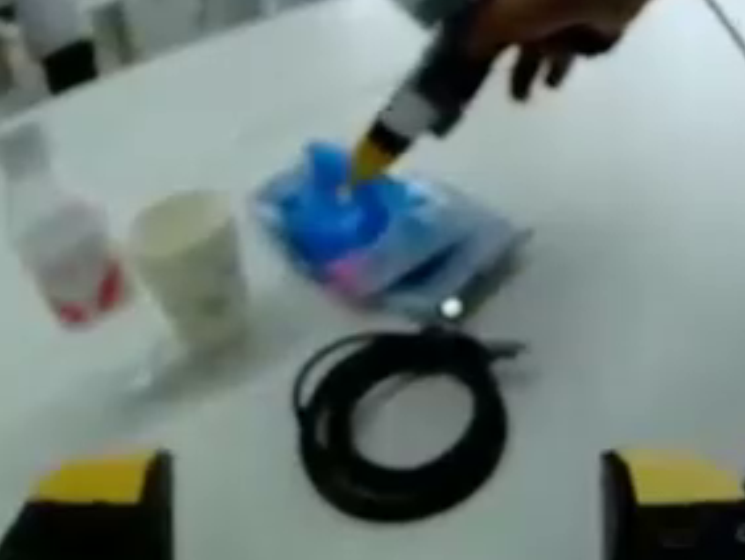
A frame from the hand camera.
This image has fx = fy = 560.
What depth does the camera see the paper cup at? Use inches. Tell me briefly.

The distance from the camera to the paper cup is 11.8 inches.

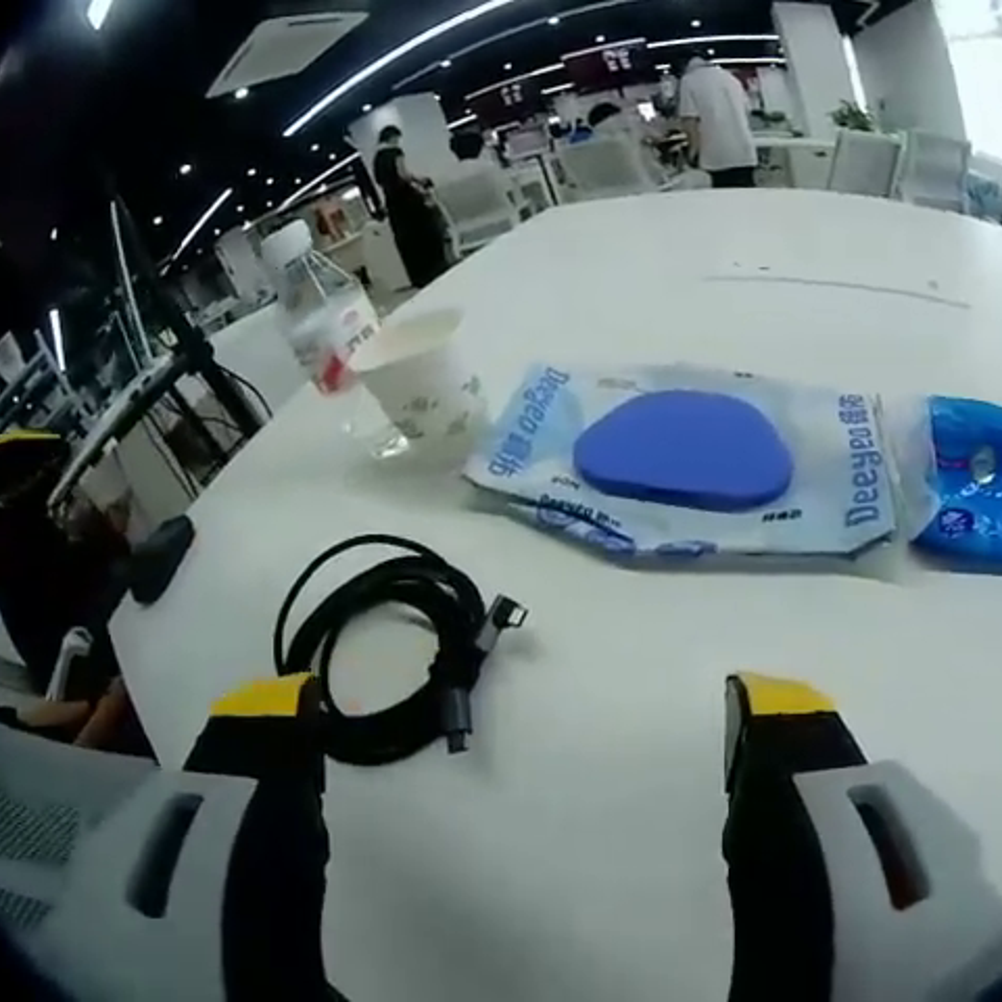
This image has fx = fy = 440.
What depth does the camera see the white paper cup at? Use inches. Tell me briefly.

The distance from the camera to the white paper cup is 9.2 inches.

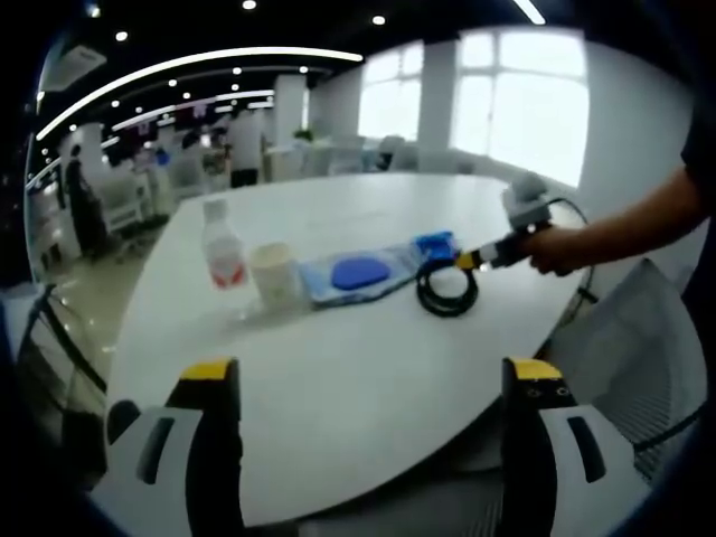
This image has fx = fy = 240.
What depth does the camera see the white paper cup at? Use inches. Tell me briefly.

The distance from the camera to the white paper cup is 11.5 inches.

